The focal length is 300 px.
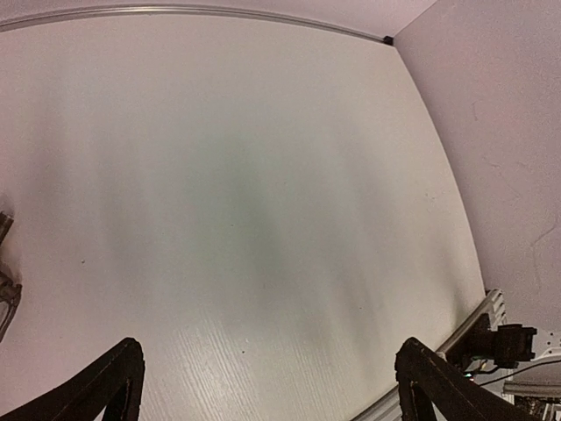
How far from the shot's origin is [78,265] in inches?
10.84

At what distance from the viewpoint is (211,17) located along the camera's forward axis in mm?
450

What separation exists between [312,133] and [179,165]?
220 millimetres

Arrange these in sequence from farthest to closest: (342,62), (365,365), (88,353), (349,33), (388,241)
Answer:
(349,33) → (342,62) → (388,241) → (365,365) → (88,353)

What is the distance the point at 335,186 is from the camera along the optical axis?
458 millimetres

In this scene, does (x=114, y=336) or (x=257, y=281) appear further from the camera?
(x=257, y=281)

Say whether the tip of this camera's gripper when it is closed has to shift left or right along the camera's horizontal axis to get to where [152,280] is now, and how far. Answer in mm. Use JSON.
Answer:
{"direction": "left", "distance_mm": 136}

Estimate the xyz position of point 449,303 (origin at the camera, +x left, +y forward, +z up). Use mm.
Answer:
(-366, 524, -203)

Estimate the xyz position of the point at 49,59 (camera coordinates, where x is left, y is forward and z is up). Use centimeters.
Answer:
(32.0, 30.9, 20.9)

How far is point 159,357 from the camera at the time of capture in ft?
0.943

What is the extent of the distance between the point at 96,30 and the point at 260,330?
1.632ft

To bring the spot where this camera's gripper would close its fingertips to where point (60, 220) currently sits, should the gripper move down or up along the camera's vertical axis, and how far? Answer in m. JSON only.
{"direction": "up", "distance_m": 0.034}

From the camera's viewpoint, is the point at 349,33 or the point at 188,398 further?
the point at 349,33

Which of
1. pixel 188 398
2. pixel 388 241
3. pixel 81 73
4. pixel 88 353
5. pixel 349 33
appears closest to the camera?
pixel 88 353

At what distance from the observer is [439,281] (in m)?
0.523

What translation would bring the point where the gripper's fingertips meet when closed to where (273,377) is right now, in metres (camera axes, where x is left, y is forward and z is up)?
(0.000, 0.242, -0.167)

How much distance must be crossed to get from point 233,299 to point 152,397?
0.510 feet

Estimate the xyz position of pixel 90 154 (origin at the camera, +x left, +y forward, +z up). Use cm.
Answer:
(22.0, 31.1, 6.1)

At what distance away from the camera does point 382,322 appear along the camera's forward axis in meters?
0.433

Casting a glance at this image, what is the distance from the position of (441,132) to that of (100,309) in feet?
2.617

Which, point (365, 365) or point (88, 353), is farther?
point (365, 365)

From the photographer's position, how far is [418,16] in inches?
25.04

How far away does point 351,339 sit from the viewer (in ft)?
1.314

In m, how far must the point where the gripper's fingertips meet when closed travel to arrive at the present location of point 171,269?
0.257

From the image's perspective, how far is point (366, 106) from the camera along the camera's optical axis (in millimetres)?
556

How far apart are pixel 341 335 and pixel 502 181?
0.528 metres

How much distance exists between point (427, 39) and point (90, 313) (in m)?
0.904
